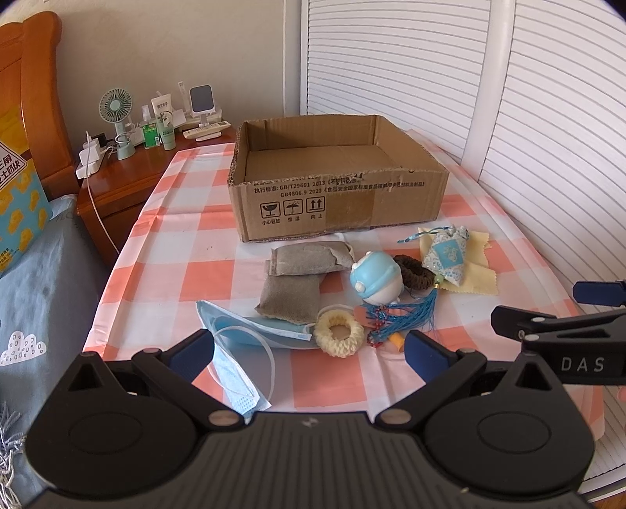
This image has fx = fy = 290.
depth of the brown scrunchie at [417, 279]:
27.0 cm.
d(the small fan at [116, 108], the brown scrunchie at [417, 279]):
84.9 cm.
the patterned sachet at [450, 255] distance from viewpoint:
28.0 cm.
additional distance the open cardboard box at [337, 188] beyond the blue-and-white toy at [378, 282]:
5.6 cm.
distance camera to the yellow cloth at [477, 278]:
28.4 cm.
